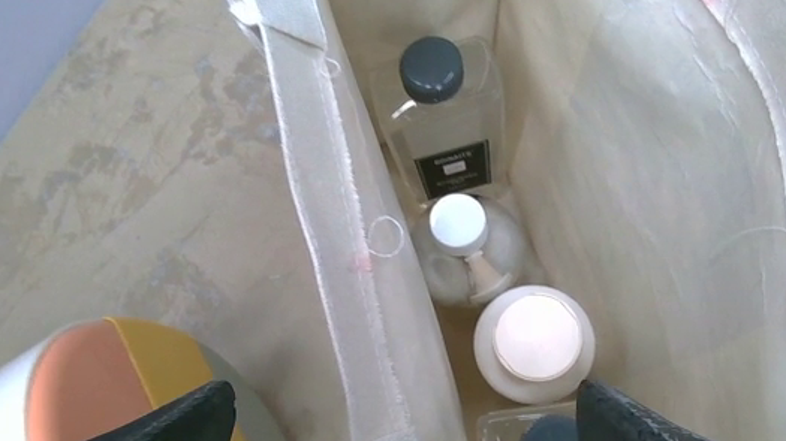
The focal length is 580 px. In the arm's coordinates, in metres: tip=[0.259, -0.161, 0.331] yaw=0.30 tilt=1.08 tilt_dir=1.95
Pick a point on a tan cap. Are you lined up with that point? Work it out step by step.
Tan cap: at (536, 343)
Where the gripper would land if lowered vertically: (439, 406)
Error right in the picture ≈ 0.039 m
Error up in the picture ≈ 0.037 m
Picture right, in the arm's axes = (cos(yaw), sin(yaw)) = (cos(0.30), sin(0.30)) = (0.955, 0.296)
Picture up, in the arm's axes = (-sin(yaw), cos(yaw)) = (-0.296, 0.955)
Move = error right × picture right + error up × picture up = 0.039 × (0.955, 0.296) + 0.037 × (-0.296, 0.955) = (0.026, 0.047) m
Goal = tip + move = (0.259, -0.161) + (0.026, 0.047) = (0.285, -0.114) m
Distance to move = √(0.026² + 0.047²) = 0.054 m
Lined up (within 0.02 m)? 0.054 ≥ 0.02, so no
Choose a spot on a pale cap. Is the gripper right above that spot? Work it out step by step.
Pale cap: at (458, 230)
Where the gripper would land if lowered vertically: (439, 406)
Error right in the picture ≈ 0.000 m
Error up in the picture ≈ 0.096 m
Picture right, in the arm's axes = (cos(yaw), sin(yaw)) = (cos(0.30), sin(0.30)) = (0.955, 0.296)
Picture up, in the arm's axes = (-sin(yaw), cos(yaw)) = (-0.296, 0.955)
Move = error right × picture right + error up × picture up = 0.000 × (0.955, 0.296) + 0.096 × (-0.296, 0.955) = (-0.028, 0.092) m
Goal = tip + move = (0.259, -0.161) + (-0.028, 0.092) = (0.231, -0.069) m
Distance to move = √((-0.028)² + 0.092²) = 0.096 m
Lined up (within 0.02 m)? 0.096 ≥ 0.02, so no
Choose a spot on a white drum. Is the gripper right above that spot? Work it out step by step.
White drum: at (83, 380)
Where the gripper would land if lowered vertically: (439, 406)
Error right in the picture ≈ -0.172 m
Error up in the picture ≈ 0.015 m
Picture right, in the arm's axes = (cos(yaw), sin(yaw)) = (cos(0.30), sin(0.30)) = (0.955, 0.296)
Picture up, in the arm's axes = (-sin(yaw), cos(yaw)) = (-0.296, 0.955)
Move = error right × picture right + error up × picture up = -0.172 × (0.955, 0.296) + 0.015 × (-0.296, 0.955) = (-0.169, -0.037) m
Goal = tip + move = (0.259, -0.161) + (-0.169, -0.037) = (0.090, -0.198) m
Distance to move = √((-0.169)² + (-0.037)²) = 0.173 m
Lined up (within 0.02 m)? 0.173 ≥ 0.02, so no
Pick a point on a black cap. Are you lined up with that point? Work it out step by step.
Black cap: at (431, 69)
Where the gripper would land if lowered vertically: (439, 406)
Error right in the picture ≈ -0.012 m
Error up in the picture ≈ 0.186 m
Picture right, in the arm's axes = (cos(yaw), sin(yaw)) = (cos(0.30), sin(0.30)) = (0.955, 0.296)
Picture up, in the arm's axes = (-sin(yaw), cos(yaw)) = (-0.296, 0.955)
Move = error right × picture right + error up × picture up = -0.012 × (0.955, 0.296) + 0.186 × (-0.296, 0.955) = (-0.067, 0.174) m
Goal = tip + move = (0.259, -0.161) + (-0.067, 0.174) = (0.192, 0.013) m
Distance to move = √((-0.067)² + 0.174²) = 0.186 m
Lined up (within 0.02 m)? 0.186 ≥ 0.02, so no
